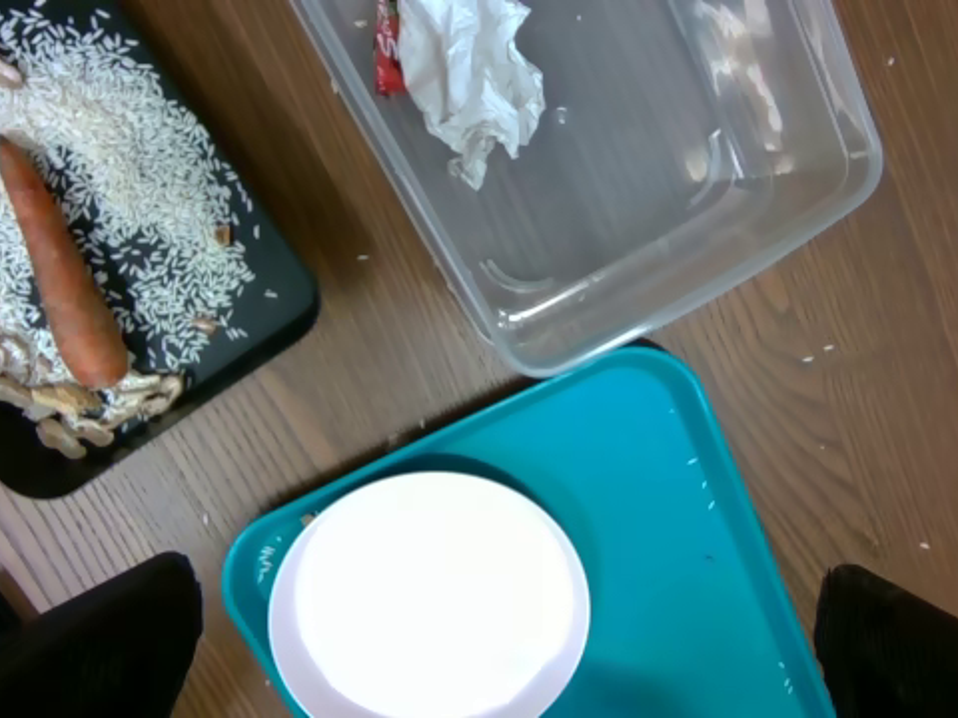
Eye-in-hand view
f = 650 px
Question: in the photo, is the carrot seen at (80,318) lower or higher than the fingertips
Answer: higher

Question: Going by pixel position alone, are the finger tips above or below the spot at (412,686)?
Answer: above

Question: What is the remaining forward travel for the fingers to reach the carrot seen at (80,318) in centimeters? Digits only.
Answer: 21.8

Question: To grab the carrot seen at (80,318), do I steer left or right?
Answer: left

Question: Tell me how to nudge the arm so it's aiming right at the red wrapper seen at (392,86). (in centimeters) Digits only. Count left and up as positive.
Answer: 6.0, 5.4

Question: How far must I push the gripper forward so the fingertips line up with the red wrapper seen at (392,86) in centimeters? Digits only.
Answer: 27.8

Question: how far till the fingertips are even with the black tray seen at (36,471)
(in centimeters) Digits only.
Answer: 20.5

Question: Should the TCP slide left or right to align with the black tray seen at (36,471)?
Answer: left

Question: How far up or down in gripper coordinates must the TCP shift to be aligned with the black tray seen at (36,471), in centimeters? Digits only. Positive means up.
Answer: -12.8

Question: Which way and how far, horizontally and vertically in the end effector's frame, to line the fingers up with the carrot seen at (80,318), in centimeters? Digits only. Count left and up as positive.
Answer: 20.9, -4.6

